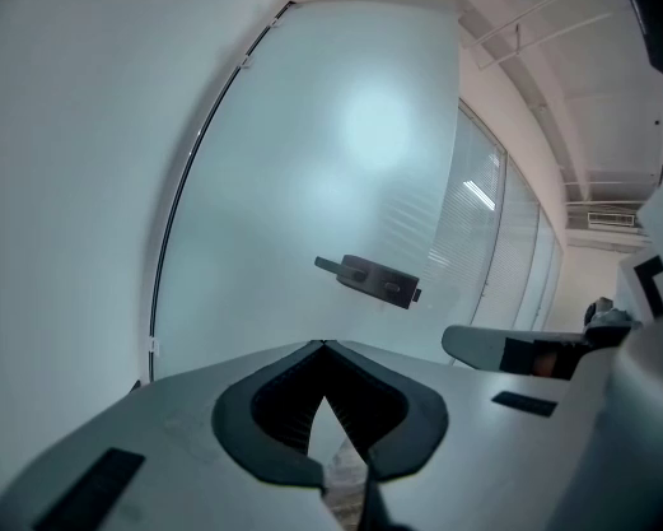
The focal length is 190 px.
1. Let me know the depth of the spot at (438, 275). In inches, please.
44.3 inches
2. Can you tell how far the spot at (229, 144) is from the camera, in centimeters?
56.5 centimeters
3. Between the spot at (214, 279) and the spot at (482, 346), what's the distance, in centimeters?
68.4 centimeters
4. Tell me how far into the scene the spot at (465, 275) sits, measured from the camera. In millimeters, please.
1223 millimeters
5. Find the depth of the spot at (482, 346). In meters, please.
0.137 meters
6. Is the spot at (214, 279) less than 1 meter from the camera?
Yep
